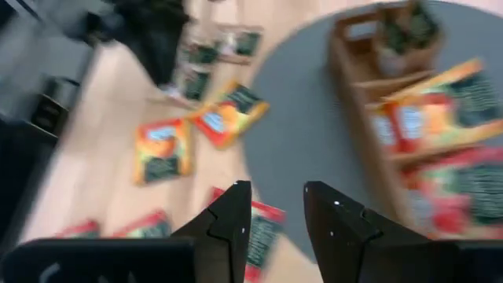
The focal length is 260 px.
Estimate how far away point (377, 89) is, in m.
0.239
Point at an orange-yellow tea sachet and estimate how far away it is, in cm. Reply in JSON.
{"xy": [224, 118], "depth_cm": 30.1}
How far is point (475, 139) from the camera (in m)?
0.187
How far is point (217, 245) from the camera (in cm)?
5.1
